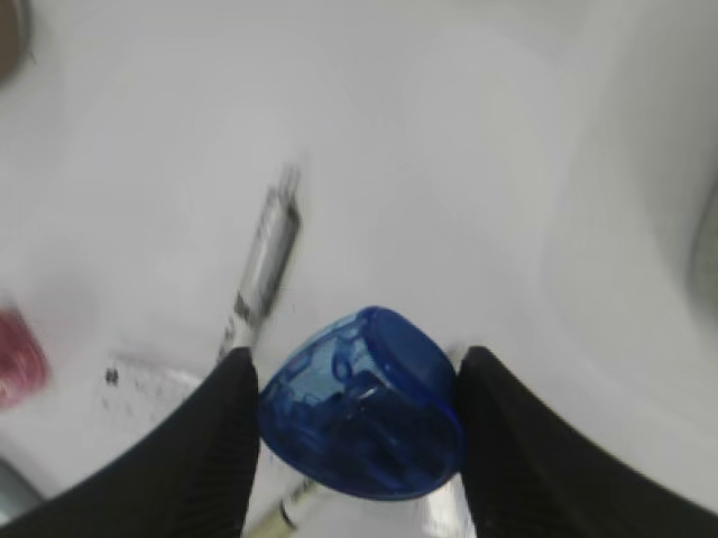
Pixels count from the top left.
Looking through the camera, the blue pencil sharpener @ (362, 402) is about 10.3 centimeters away.
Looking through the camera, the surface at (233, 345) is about 22.1 centimeters away.
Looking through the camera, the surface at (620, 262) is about 22.0 centimeters away.
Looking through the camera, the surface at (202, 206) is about 22.8 centimeters away.
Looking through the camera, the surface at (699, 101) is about 21.4 centimeters away.
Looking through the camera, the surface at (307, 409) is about 10.6 centimeters away.
